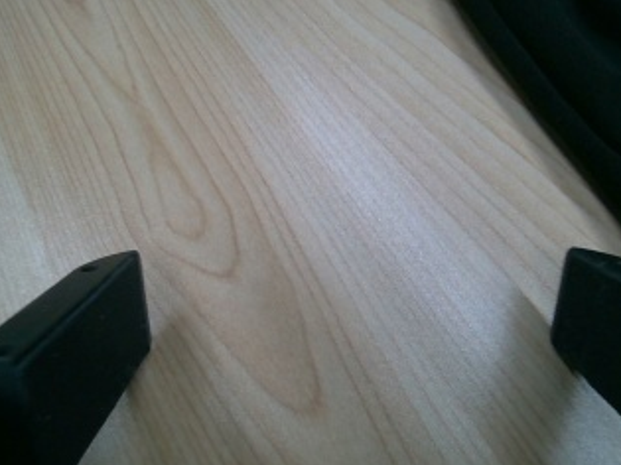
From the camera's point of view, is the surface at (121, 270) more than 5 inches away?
No
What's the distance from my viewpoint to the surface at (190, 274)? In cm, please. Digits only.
10.4
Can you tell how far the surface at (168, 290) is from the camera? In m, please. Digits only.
0.102
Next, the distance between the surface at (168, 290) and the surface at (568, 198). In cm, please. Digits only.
10.6
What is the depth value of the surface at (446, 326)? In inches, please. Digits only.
3.9
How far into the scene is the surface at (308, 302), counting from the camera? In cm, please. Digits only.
10.1
